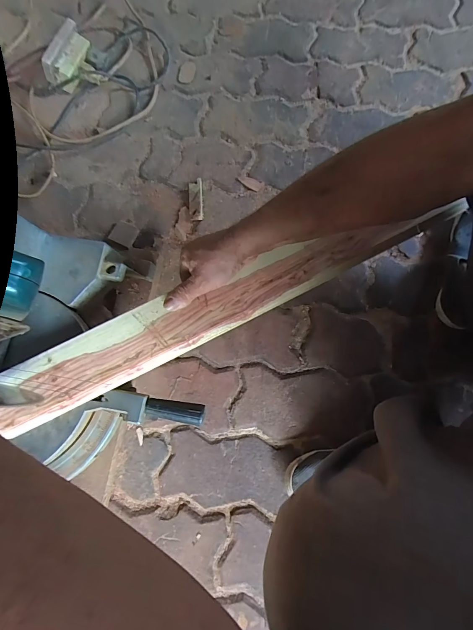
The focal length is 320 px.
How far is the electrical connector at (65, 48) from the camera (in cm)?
64.5
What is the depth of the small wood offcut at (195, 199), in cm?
61.6
